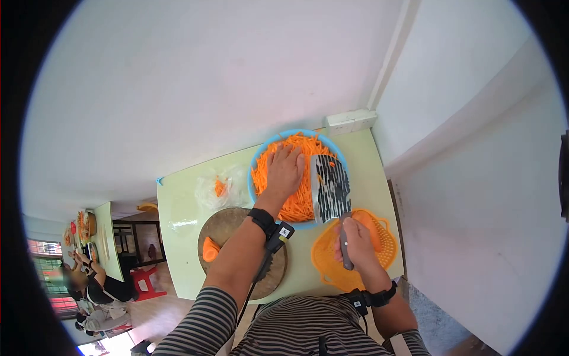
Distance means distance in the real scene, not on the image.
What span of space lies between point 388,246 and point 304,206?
0.295m

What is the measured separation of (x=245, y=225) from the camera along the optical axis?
13.77 inches

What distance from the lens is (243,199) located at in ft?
1.946

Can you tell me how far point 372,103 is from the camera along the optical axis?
481mm

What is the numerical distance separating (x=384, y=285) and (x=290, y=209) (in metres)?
0.301

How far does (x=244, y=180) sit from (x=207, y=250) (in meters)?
0.287

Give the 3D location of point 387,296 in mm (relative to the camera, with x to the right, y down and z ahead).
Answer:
(186, 245, 280)

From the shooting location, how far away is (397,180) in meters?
1.012

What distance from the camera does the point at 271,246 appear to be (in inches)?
13.87

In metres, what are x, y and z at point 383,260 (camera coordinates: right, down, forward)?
(0.265, 0.261, 0.474)

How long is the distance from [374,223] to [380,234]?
5.2cm

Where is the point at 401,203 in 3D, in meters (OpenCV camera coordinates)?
(0.650, 0.171, 1.002)

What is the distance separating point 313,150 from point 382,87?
0.262 metres

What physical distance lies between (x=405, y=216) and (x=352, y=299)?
833 millimetres

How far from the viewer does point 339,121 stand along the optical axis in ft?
1.787

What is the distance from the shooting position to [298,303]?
1.164 ft

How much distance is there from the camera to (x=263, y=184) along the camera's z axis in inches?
19.68

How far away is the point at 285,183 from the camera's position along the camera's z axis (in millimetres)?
408
